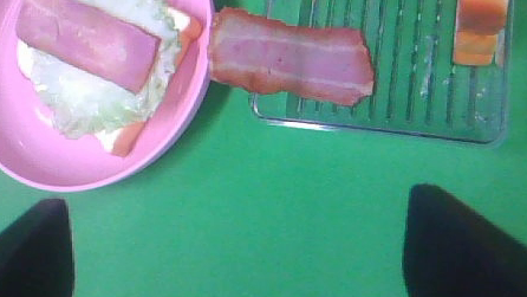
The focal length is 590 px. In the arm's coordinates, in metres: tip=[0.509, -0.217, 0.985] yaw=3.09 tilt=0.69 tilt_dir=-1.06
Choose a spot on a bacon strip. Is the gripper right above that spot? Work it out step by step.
Bacon strip: at (261, 55)
Where the gripper would land: (388, 214)
Gap right in the picture ≈ -0.060 m
Gap up in the picture ≈ 0.089 m
Picture right, in the arm's axes = (cos(yaw), sin(yaw)) = (cos(3.09), sin(3.09)) = (-0.999, 0.052)
Picture up, in the arm's axes = (-sin(yaw), cos(yaw)) = (-0.052, -0.999)
Move = gap right × picture right + gap up × picture up = -0.060 × (-0.999, 0.052) + 0.089 × (-0.052, -0.999) = (0.055, -0.092) m
Goal = tip + move = (0.509, -0.217) + (0.055, -0.092) = (0.564, -0.309) m
Length of the move = √(0.055² + (-0.092)²) = 0.107 m
Lined up (within 0.02 m)? 0.107 ≥ 0.02, so no
